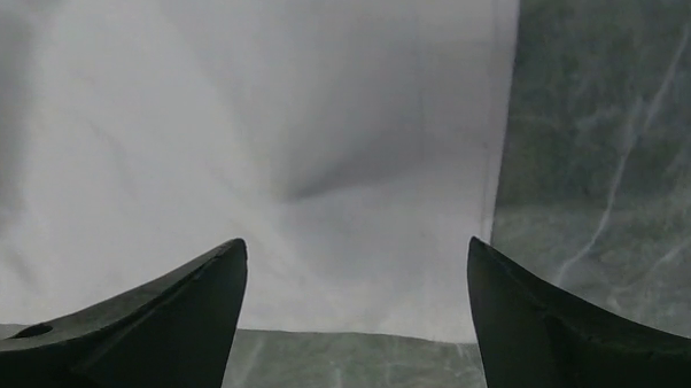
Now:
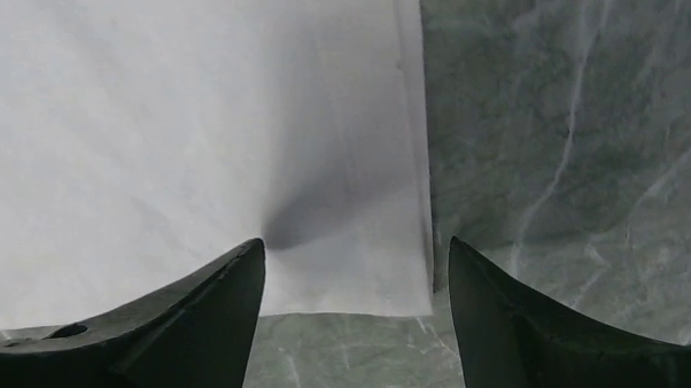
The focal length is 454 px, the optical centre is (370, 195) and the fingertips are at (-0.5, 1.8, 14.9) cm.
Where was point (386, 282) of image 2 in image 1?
[439, 313]
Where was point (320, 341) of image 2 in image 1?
[369, 358]
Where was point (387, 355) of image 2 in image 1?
[424, 375]
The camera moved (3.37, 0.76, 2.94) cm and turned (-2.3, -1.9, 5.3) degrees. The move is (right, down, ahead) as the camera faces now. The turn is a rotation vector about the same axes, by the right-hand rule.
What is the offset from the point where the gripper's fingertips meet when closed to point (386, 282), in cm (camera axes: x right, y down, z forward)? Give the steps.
Same point in image 1: (439, 313)
Lens distortion: small
With the camera's turn undone = (439, 313) rotated by (2.3, 1.9, -5.3) degrees = (464, 287)
Disparity in x = 464 − 386 = 78 px
Pixels from centre = 464 − 370 = 94 px
Depth = (focal length × move right − pixels from centre × move ahead) ÷ disparity = (454 × 3.37 − 94 × 2.94) ÷ 78 = (1529.98 − 276.36) ÷ 78 = 1253.62 ÷ 78 = 16.1 cm
Right of the camera = (x − centre x) × depth ÷ focal length = (386 − 370) × 16.1 ÷ 454 = 0.6 cm
Down from the camera = (y − centre y) × depth ÷ focal length = (282 − 195) × 16.1 ÷ 454 = 3.1 cm
From the fingertips = (right, down, depth) − fingertips = (0.6, 3.1, 16.1) − (-0.5, 1.8, 14.9) = (1.1, 1.3, 1.2) cm
Is that point where the fingertips would close? maybe
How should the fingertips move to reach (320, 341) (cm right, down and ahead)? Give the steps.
Same point in image 1: (369, 358)
Lens distortion: small
With the camera's turn undone = (369, 358) rotated by (2.3, 1.9, -5.3) degrees = (398, 337)
Disparity in x = 398 − 320 = 78 px
Pixels from centre = 398 − 370 = 28 px
Depth = (focal length × move right − pixels from centre × move ahead) ÷ disparity = (454 × 3.37 − 28 × 2.94) ÷ 78 = (1529.98 − 82.32) ÷ 78 = 1447.66 ÷ 78 = 18.6 cm
Right of the camera = (x − centre x) × depth ÷ focal length = (320 − 370) × 18.6 ÷ 454 = -2.0 cm
Down from the camera = (y − centre y) × depth ÷ focal length = (341 − 195) × 18.6 ÷ 454 = 6.0 cm
From the fingertips = (right, down, depth) − fingertips = (-2.0, 6.0, 18.6) − (-0.5, 1.8, 14.9) = (-1.5, 4.2, 3.7) cm
Is that point where the fingertips would close? no
